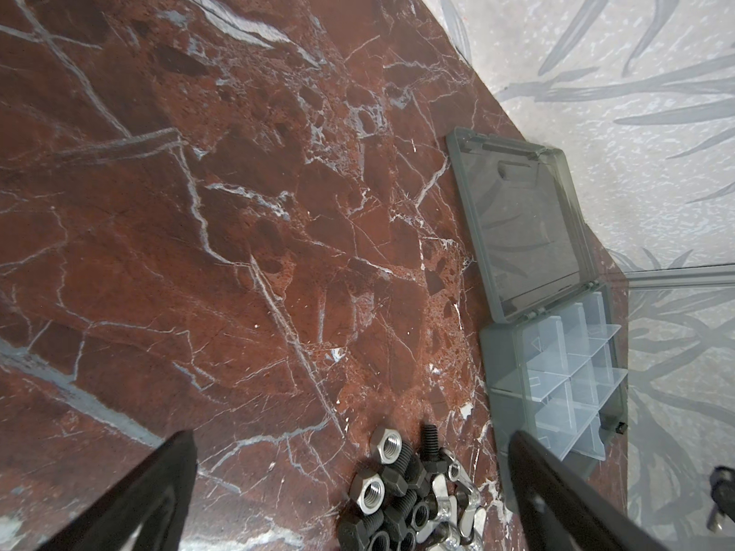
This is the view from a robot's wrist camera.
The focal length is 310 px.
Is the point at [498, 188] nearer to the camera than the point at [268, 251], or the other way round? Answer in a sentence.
The point at [268, 251] is the nearer one.
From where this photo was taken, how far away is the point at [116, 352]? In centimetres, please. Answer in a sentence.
The camera is 15.2 centimeters from the point at [116, 352].
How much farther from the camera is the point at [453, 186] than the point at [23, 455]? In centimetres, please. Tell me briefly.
Just about 21.5 centimeters.
